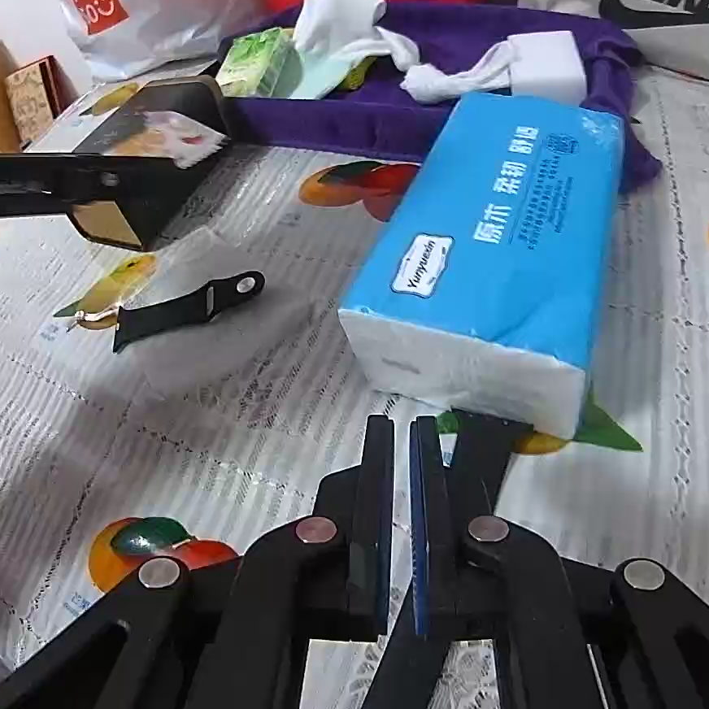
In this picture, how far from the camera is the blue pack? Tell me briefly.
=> Roughly 0.163 m from the viewpoint.
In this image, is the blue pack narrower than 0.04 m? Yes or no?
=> no
